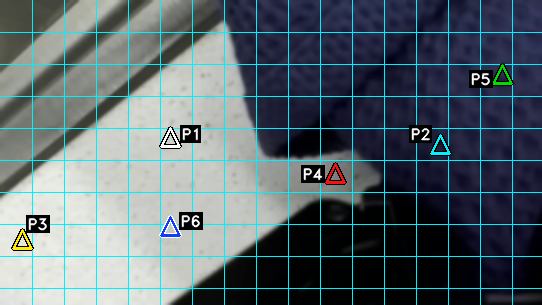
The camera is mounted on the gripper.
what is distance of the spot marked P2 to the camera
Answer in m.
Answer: Approx. 0.116 metres.
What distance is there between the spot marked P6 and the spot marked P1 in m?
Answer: Approx. 0.056 metres.
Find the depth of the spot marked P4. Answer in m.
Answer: Approx. 0.296 metres.
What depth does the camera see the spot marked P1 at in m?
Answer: Approx. 0.308 metres.
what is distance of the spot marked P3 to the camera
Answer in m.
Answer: Approx. 0.358 metres.
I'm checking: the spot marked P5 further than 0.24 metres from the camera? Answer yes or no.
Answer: No.
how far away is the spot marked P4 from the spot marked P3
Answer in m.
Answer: Approx. 0.195 metres.
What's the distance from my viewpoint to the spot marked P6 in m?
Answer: Approx. 0.332 metres.
